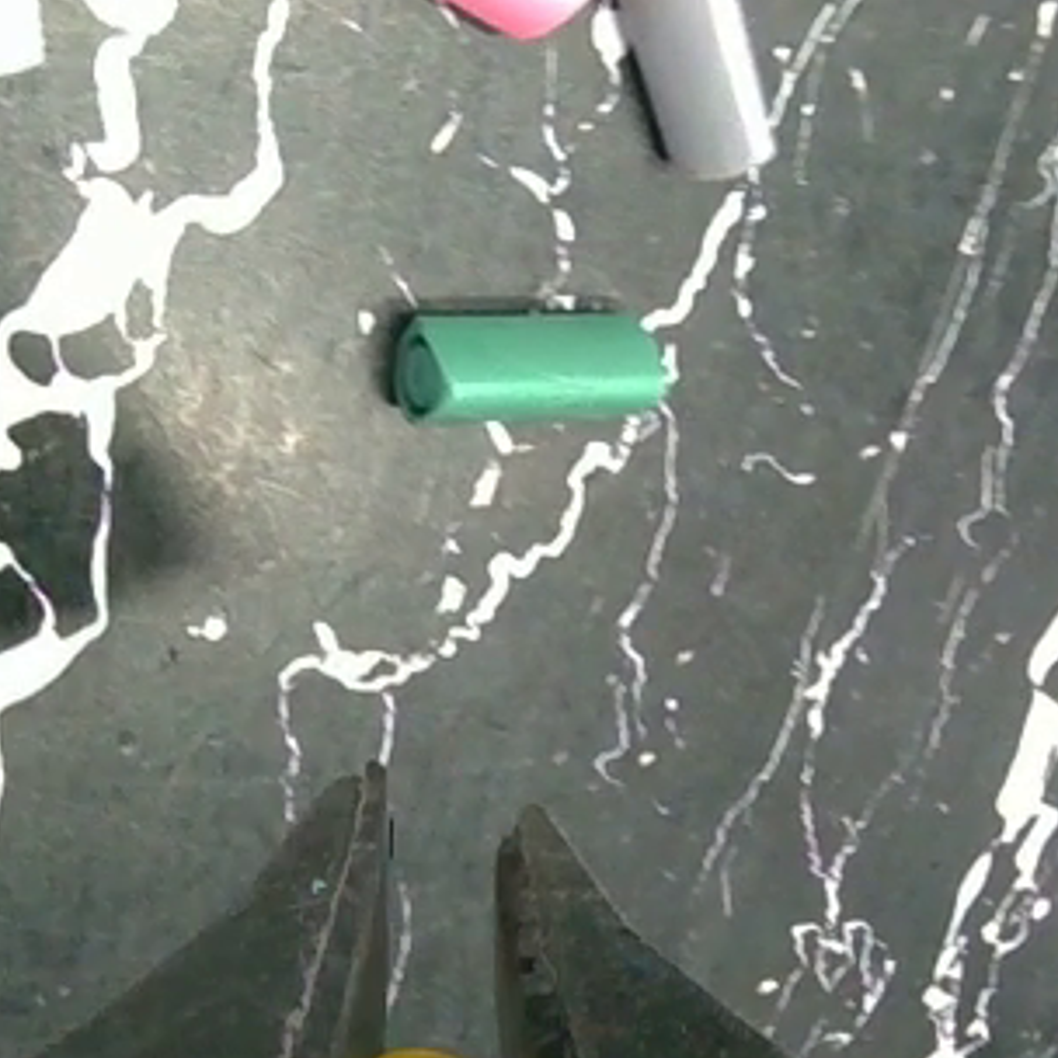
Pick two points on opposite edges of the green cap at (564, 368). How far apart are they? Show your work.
True size ≈ 3.3 cm
Edge pixels: (395, 368), (666, 368)
Size in the image = 666 - 395 = 271 px
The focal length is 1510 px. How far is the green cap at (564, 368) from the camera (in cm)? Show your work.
Depth = focal length · true size / size in the image = 1510 · 3.3 / 271 = 18.4 cm
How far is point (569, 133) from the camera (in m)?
0.170
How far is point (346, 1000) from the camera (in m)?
0.097
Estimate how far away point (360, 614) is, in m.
0.186
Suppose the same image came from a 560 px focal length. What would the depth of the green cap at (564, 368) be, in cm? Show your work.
Depth = focal length · true size / size in the image = 560 · 3.3 / 271 = 6.8 cm
